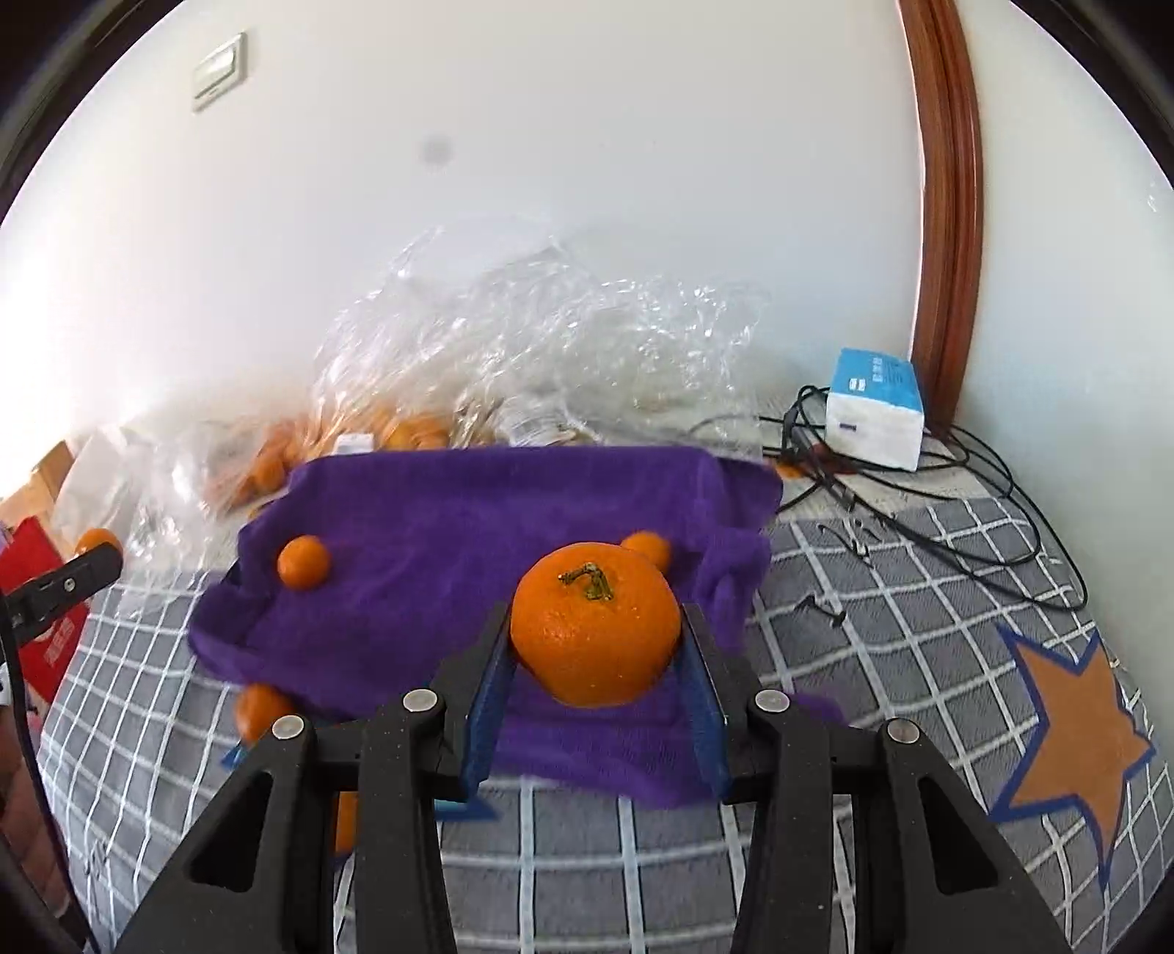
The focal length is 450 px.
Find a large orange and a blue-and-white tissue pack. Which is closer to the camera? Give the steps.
Large orange: pixel (593, 614), depth ≈ 9.5 cm
Blue-and-white tissue pack: pixel (874, 398), depth ≈ 30.7 cm
Depths: 9.5 < 30.7
Answer: large orange
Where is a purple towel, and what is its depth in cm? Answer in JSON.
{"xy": [430, 538], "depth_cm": 30.1}
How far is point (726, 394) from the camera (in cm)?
37.6
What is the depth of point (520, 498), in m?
0.32
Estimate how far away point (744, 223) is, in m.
0.36
